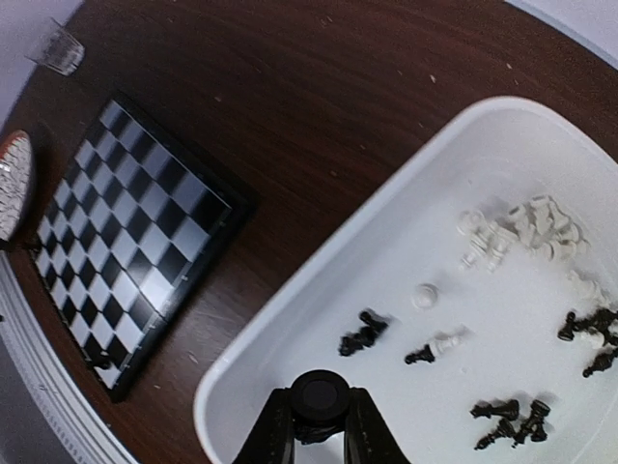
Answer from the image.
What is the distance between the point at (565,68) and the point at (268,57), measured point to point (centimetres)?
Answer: ~32.5 centimetres
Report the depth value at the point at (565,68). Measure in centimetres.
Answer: ~24.6 centimetres
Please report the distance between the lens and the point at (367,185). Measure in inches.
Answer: ~10.9 inches
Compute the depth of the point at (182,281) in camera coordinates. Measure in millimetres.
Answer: ~288 millimetres
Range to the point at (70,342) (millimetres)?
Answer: ~336 millimetres
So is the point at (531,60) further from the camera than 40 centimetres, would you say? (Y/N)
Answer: N
